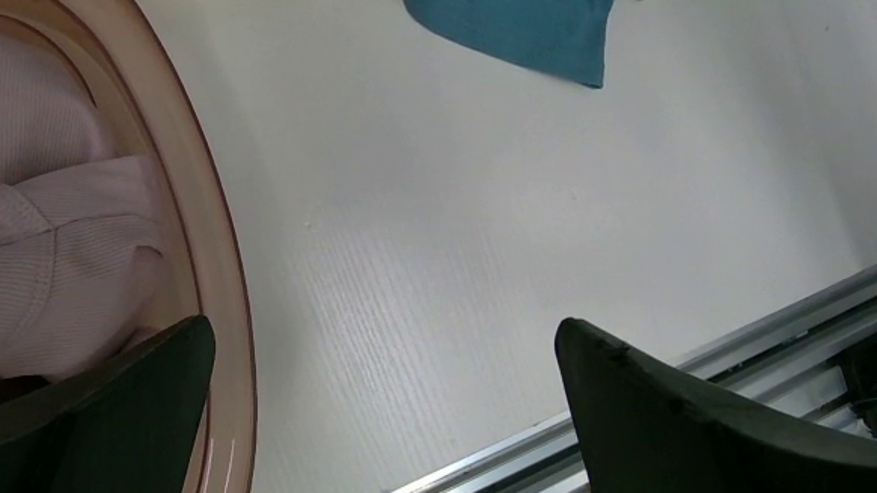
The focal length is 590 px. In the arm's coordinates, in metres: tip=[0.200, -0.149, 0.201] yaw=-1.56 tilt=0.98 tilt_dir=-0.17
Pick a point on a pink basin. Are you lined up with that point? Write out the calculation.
Pink basin: pixel (214, 267)
Spot straight below the gripper: (301, 317)
Gap right in the image ≈ -0.046 m
Gap up in the image ≈ 0.021 m
Image right, in the arm's axes = (cos(yaw), sin(yaw)) = (cos(-1.56), sin(-1.56)) = (0.011, -1.000)
Image up, in the arm's axes = (-sin(yaw), cos(yaw)) = (1.000, 0.011)
Move = gap right × image right + gap up × image up = -0.046 × (0.011, -1.000) + 0.021 × (1.000, 0.011) = (0.020, 0.046) m
New position = tip + move = (0.200, -0.149) + (0.020, 0.046) = (0.220, -0.103) m
Distance to move = √(0.020² + 0.046²) = 0.050 m
Lined up (within 0.02 m)? 0.050 ≥ 0.02, so no
